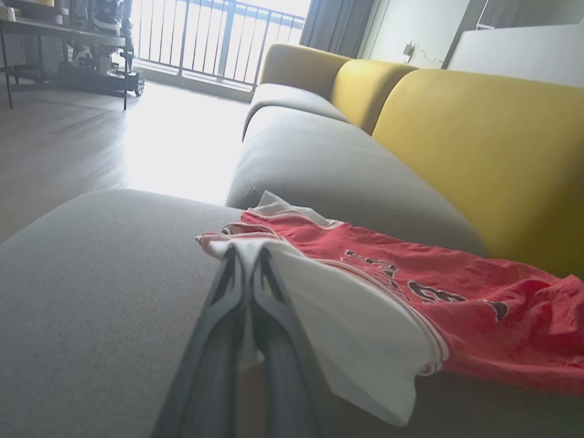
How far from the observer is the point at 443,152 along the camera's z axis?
1049mm

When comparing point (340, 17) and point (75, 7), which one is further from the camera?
point (340, 17)

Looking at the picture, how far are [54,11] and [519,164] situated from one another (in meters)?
3.020

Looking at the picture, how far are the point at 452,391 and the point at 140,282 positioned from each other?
28.2 cm

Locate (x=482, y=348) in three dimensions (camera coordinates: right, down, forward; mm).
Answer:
(159, 110, 281)

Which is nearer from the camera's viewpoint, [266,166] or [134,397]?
[134,397]

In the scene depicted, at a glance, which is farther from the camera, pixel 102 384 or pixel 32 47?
pixel 32 47

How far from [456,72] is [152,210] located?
1.234 m

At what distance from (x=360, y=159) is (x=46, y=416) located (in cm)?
91.4

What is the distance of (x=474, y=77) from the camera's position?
1075 mm

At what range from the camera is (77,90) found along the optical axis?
232.5cm

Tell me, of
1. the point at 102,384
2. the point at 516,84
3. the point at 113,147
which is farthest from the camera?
the point at 113,147

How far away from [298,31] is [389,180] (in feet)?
11.047

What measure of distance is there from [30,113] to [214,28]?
8.175 ft

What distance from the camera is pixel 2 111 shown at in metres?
1.547

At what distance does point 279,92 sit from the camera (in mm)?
2073

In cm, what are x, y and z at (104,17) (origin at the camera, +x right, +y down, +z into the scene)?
(-142.5, -155.4, 223.3)

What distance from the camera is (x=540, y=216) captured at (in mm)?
698

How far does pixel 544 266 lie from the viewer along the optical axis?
2.312 ft

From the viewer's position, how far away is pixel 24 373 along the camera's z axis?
179mm

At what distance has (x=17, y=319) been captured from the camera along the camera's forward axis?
212mm

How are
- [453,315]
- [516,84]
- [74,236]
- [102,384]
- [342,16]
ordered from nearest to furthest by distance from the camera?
1. [102,384]
2. [453,315]
3. [74,236]
4. [516,84]
5. [342,16]

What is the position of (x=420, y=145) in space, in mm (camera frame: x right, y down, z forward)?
(451, -259, 1193)
